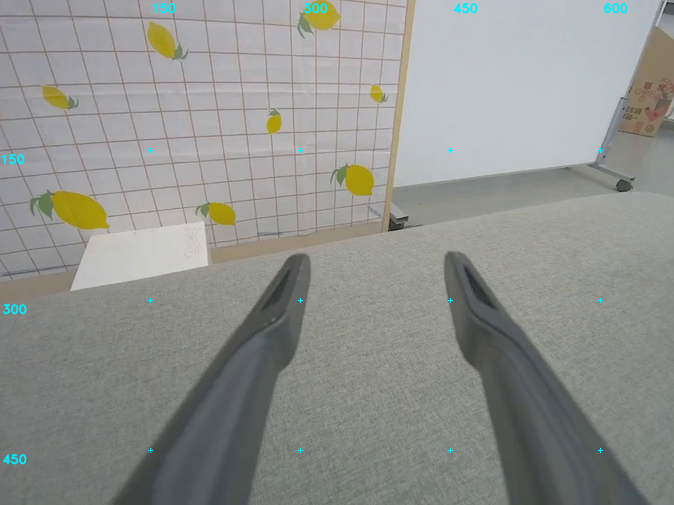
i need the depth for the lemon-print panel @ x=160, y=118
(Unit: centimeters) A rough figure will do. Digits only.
61
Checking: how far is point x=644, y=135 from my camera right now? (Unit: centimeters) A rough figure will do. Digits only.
207
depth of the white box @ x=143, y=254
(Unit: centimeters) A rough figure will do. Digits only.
65
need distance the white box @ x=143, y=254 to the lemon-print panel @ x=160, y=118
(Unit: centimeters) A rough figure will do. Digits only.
24
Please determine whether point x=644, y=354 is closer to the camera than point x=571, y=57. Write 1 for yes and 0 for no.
1
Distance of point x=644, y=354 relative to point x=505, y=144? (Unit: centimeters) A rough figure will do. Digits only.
108
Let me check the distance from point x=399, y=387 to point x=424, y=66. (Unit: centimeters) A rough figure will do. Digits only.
92
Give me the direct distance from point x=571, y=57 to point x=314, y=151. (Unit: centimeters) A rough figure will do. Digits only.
97
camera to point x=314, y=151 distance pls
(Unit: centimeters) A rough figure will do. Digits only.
74
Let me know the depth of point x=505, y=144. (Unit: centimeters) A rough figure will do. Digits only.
115
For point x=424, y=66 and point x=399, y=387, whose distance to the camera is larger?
point x=424, y=66
